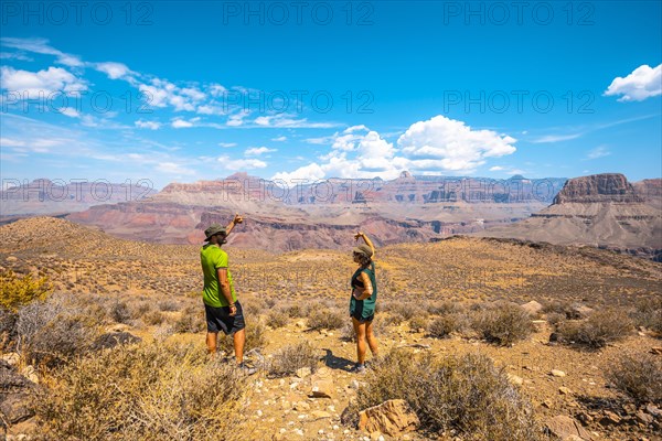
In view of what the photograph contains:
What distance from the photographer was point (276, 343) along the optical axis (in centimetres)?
707

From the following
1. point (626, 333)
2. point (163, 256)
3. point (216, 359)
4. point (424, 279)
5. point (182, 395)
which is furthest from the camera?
point (163, 256)

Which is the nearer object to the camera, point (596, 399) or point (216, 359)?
point (216, 359)

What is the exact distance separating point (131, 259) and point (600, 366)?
35.8m

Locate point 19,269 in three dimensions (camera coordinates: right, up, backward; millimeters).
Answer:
(-18955, -2986, -19219)

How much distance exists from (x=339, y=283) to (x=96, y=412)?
25.6m

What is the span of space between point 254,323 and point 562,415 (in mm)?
5175

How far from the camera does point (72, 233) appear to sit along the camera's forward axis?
41.5m

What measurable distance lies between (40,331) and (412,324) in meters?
7.55

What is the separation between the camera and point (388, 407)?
126 inches

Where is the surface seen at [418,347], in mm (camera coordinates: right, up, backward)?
(1804, -2621, -6500)

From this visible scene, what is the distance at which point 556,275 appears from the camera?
115ft

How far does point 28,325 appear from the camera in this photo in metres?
4.19

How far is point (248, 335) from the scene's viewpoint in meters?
6.01

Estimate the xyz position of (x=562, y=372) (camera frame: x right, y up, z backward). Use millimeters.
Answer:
(3703, -2430, -5062)

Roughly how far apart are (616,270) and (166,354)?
1963 inches

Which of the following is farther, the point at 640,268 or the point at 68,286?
the point at 640,268

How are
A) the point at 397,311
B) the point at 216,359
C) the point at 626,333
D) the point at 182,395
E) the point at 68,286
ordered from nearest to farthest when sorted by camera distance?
the point at 182,395, the point at 216,359, the point at 626,333, the point at 397,311, the point at 68,286

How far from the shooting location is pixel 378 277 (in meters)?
30.9

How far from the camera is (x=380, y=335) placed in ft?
25.2

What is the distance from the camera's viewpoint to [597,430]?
3.46 metres

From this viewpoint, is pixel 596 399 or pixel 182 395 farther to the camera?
pixel 596 399

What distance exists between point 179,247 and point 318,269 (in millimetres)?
21907
